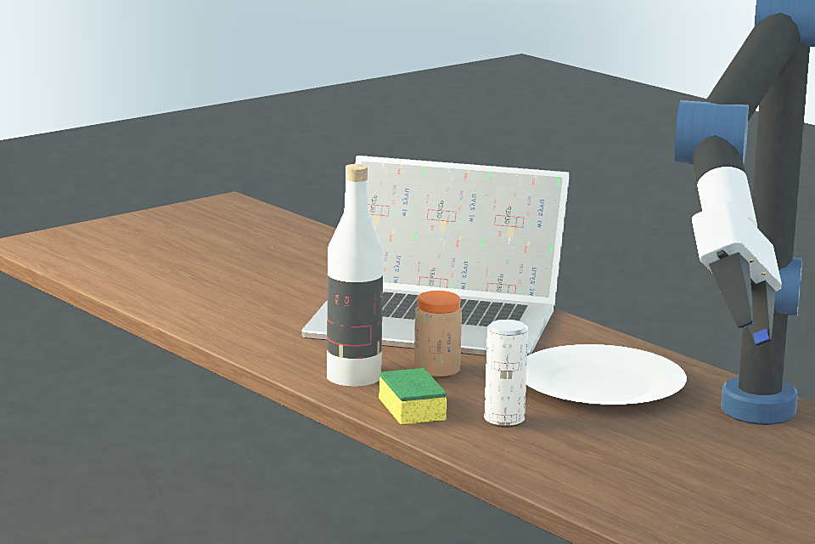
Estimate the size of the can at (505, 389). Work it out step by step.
True span ≈ 14.1 cm
Edges: (504, 427), (508, 320)
Apparent span = √((508 − 504)² + (427 − 320)²) = 107 px
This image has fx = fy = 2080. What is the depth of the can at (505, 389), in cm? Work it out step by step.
Depth = focal length × true span / apparent span = 2080 × 14.1 / 107 = 274.1 cm
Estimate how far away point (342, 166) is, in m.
7.37
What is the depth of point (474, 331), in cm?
304.1
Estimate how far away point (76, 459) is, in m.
4.82
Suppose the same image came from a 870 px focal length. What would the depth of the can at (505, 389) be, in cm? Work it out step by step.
Depth = focal length × true span / apparent span = 870 × 14.1 / 107 = 114.6 cm
